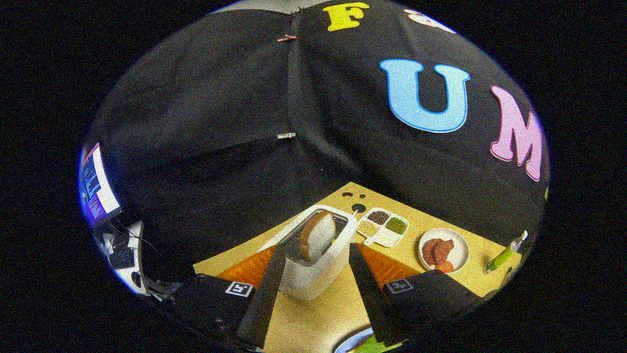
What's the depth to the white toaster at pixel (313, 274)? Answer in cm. 20.2 centimetres
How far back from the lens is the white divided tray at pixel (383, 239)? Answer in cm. 42.4 centimetres
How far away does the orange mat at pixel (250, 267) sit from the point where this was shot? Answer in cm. 9.5 centimetres
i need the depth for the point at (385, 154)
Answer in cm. 60.4 centimetres
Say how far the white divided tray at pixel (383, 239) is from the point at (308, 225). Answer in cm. 30.8 centimetres
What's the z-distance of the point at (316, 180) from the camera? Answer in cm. 97.4 centimetres
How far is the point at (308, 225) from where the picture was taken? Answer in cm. 23.3 centimetres
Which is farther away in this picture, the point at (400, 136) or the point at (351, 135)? The point at (351, 135)
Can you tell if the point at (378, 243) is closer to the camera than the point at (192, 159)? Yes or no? Yes
